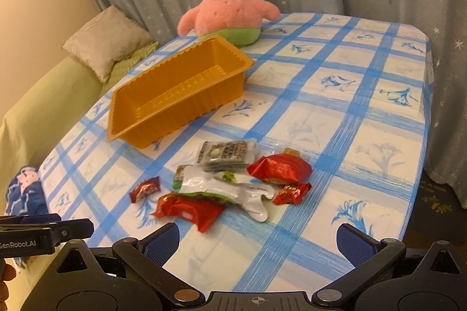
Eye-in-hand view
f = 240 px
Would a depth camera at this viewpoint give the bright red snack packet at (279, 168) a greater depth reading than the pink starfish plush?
No
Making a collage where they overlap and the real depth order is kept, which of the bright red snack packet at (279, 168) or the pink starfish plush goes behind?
The pink starfish plush
